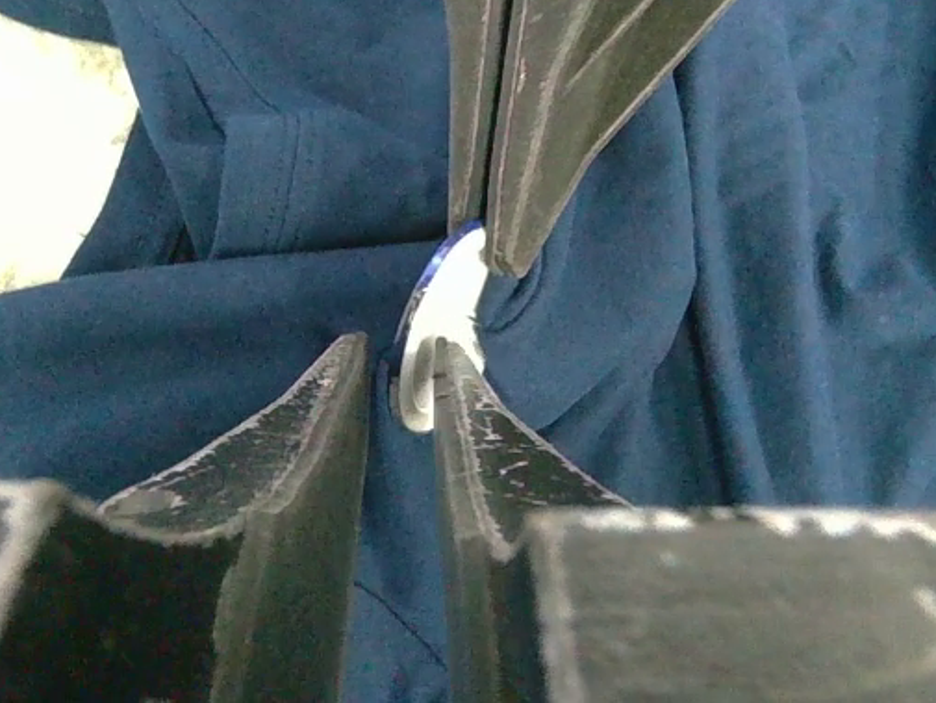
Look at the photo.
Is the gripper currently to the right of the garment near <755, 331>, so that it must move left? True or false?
False
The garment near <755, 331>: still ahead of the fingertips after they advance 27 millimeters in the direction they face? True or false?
True
